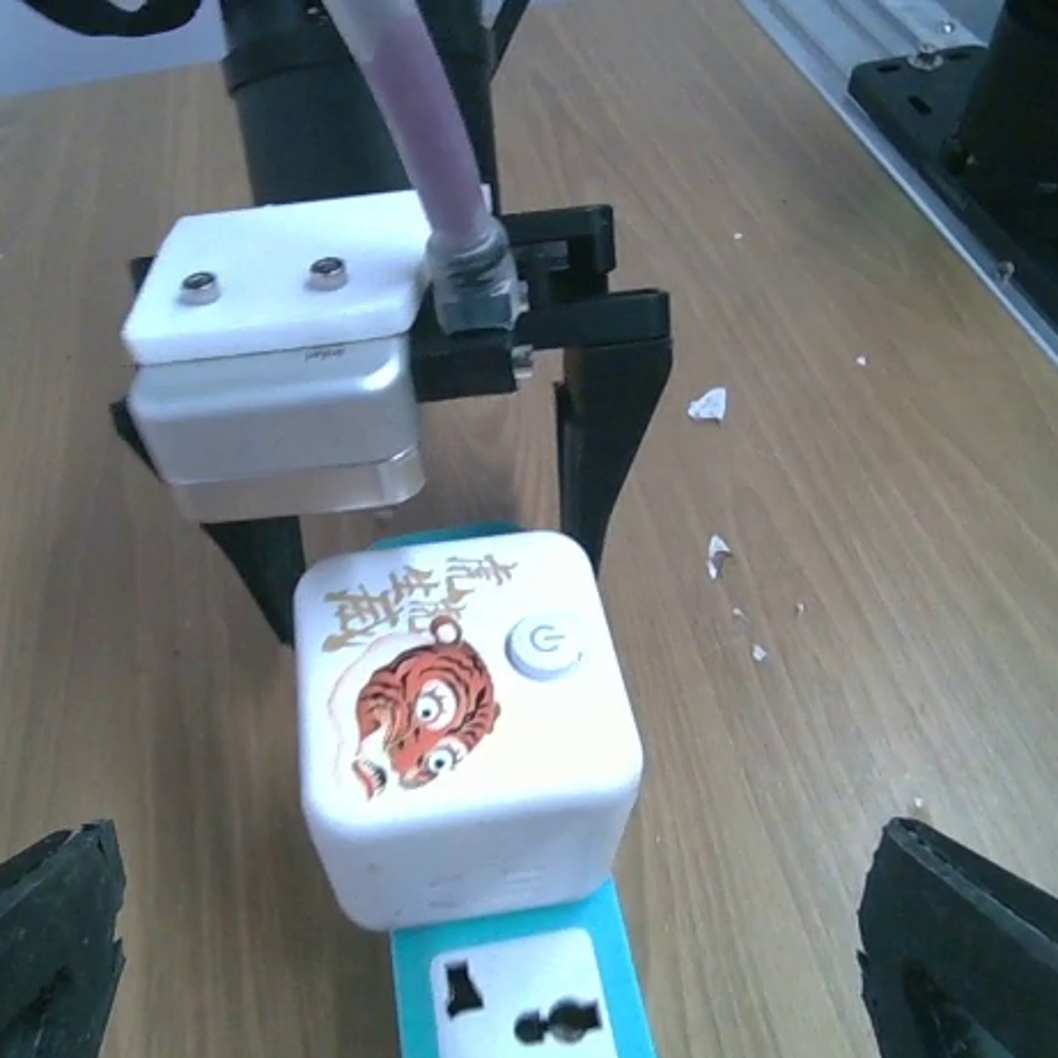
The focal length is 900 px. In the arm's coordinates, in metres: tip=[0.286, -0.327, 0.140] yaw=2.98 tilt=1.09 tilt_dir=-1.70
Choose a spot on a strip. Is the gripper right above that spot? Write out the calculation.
Strip: pixel (519, 1010)
Spot straight below the gripper: (532, 1040)
Error right in the image: about -0.003 m
Error up in the image: about 0.005 m
Image right, in the arm's axes = (cos(yaw), sin(yaw)) = (cos(2.98), sin(2.98)) = (-0.987, 0.161)
Image up, in the arm's axes = (-sin(yaw), cos(yaw)) = (-0.161, -0.987)
Move = error right * image right + error up * image up = -0.003 * (-0.987, 0.161) + 0.005 * (-0.161, -0.987) = (0.002, -0.005) m
New position = tip + move = (0.286, -0.327) + (0.002, -0.005) = (0.288, -0.332) m
Length of the move = sqrt(0.002^2 + (-0.005)^2) = 0.005 m
Lined up (within 0.02 m)? 0.005 < 0.02, so yes
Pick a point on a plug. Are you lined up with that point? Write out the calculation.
Plug: pixel (467, 747)
Spot straight below the gripper: (532, 1040)
Error right in the image: about -0.006 m
Error up in the image: about 0.033 m
Image right, in the arm's axes = (cos(yaw), sin(yaw)) = (cos(2.98), sin(2.98)) = (-0.987, 0.161)
Image up, in the arm's axes = (-sin(yaw), cos(yaw)) = (-0.161, -0.987)
Move = error right * image right + error up * image up = -0.006 * (-0.987, 0.161) + 0.033 * (-0.161, -0.987) = (0.001, -0.034) m
New position = tip + move = (0.286, -0.327) + (0.001, -0.034) = (0.287, -0.361) m
Length of the move = sqrt(0.001^2 + (-0.034)^2) = 0.034 m
Lined up (within 0.02 m)? 0.034 >= 0.02, so no
